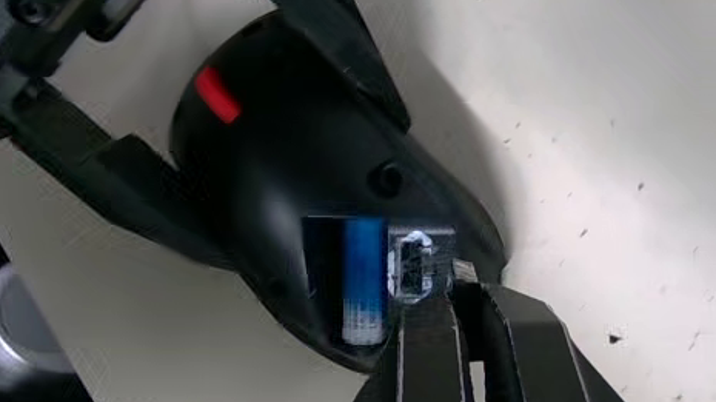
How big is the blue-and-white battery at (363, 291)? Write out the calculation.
Real size ≈ 3.2 cm
Edges: (363, 345), (365, 218)
Size in pixels = √((365 - 363)² + (345 - 218)²) = 127 px
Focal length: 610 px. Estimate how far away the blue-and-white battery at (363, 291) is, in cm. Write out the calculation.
Distance = focal length · real size / size in pixels = 610 · 3.2 / 127 = 15.4 cm
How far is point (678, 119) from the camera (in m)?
0.150
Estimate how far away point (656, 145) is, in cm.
15.2
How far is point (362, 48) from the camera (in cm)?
14.9
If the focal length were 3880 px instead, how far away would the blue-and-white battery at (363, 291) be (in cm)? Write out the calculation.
Distance = focal length · real size / size in pixels = 3880 · 3.2 / 127 = 97.8 cm
